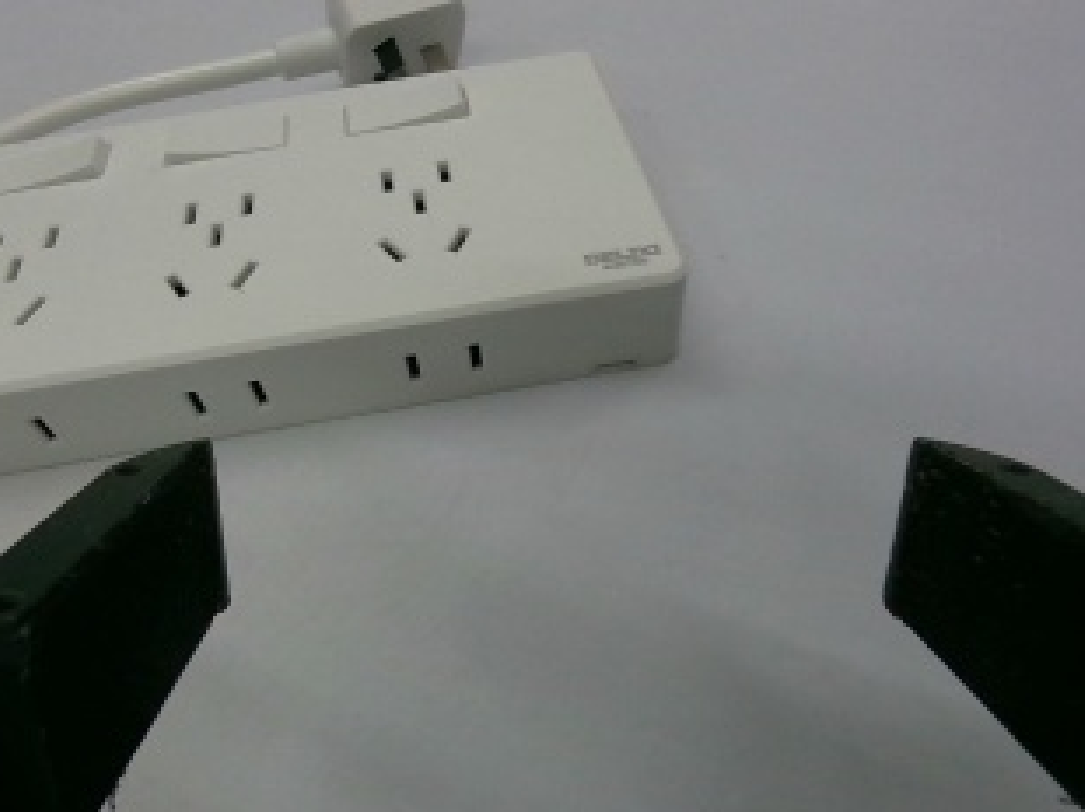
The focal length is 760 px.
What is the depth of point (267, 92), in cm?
24.0
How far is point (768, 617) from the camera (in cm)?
12.8
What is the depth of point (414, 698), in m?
0.126
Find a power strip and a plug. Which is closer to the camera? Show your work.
Power strip: at (68, 299), depth ≈ 15.5 cm
Plug: at (390, 40), depth ≈ 20.8 cm
Compare the depths: 15.5 < 20.8
Closer to the camera: power strip
